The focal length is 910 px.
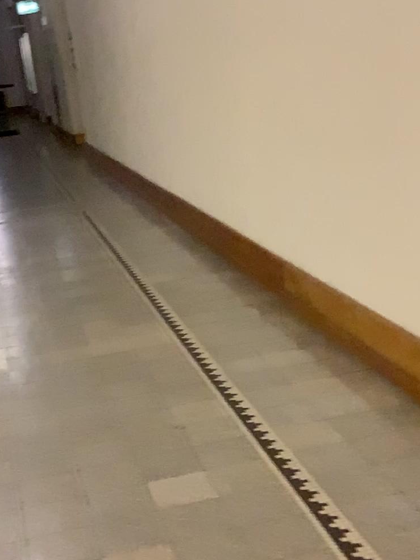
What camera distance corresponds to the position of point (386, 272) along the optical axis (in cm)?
352

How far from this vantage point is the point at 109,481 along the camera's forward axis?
9.58 ft

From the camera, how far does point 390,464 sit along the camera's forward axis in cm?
285

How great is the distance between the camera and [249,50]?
15.4ft

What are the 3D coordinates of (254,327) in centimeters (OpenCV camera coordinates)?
(21, 23, 440)

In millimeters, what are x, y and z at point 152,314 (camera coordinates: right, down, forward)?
(-303, 183, 4709)

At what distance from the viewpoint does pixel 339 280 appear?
403 centimetres

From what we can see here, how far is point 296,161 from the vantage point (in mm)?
4288

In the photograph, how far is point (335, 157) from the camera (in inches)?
151

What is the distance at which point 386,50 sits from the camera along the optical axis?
3212 mm

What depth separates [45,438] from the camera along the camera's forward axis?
130 inches

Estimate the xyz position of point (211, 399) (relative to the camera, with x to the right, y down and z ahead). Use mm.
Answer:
(6, 470, 3518)
